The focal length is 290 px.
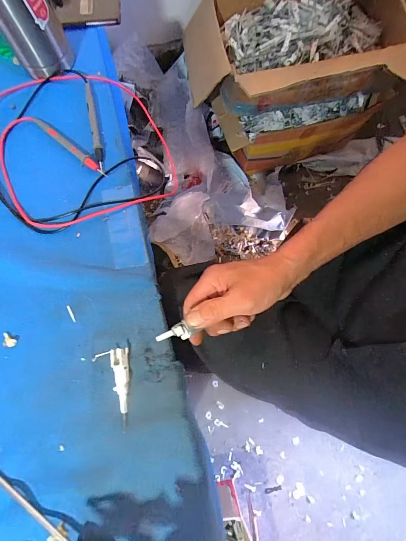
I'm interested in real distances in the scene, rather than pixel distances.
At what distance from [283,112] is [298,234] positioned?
0.668m

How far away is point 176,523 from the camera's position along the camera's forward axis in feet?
1.021

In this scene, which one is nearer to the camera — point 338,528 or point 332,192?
point 338,528

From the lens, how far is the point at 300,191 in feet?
3.492

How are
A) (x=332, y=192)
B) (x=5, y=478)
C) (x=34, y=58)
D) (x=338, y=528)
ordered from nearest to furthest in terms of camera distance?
(x=5, y=478), (x=34, y=58), (x=338, y=528), (x=332, y=192)

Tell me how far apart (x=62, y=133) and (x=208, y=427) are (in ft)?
2.849

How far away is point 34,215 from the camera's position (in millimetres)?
377

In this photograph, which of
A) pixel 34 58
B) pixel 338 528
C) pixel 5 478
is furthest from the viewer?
pixel 338 528

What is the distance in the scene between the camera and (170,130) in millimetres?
924

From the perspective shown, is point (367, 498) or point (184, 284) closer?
point (184, 284)

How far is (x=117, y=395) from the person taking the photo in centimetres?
33.1

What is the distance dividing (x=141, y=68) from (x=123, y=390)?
2.877ft

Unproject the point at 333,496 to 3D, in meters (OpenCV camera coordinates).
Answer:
(0.370, 0.642, 0.883)

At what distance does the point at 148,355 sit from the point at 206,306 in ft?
0.299

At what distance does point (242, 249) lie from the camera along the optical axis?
1.022 m

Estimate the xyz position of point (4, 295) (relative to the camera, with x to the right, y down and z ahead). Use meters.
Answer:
(-0.246, 0.029, 0.358)

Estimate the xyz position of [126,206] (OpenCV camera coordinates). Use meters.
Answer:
(-0.101, -0.086, 0.380)

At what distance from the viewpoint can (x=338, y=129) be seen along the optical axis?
874 millimetres

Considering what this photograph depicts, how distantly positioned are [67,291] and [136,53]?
0.762m

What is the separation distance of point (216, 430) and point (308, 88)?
99.2cm

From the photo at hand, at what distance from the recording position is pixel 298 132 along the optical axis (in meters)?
0.833

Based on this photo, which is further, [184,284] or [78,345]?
[184,284]

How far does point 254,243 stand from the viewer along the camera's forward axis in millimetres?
1016
